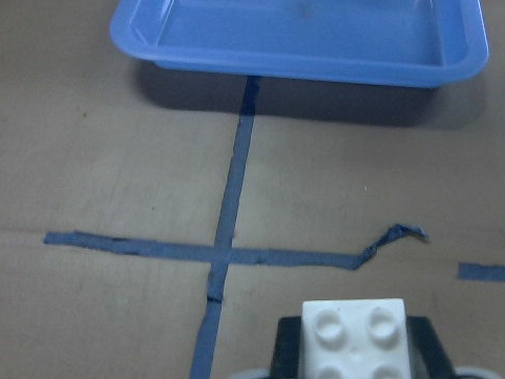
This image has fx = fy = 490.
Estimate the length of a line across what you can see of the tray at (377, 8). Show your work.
Physical size ≈ 26.2 cm
Edges: (119, 4), (479, 4)
Size in the image = 479 − 119 = 360 px
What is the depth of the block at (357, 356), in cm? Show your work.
Physical size ≈ 3.0 cm
Edges: (300, 358), (408, 356)
Size in the image = √((408 − 300)² + (358 − 356)²) = 108 px
Depth = focal length × physical size ÷ size in the image = 490 × 3.0 ÷ 108 = 13.6 cm
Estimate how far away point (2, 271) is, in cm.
26.6
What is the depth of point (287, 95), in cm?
34.8
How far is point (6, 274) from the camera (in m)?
0.265
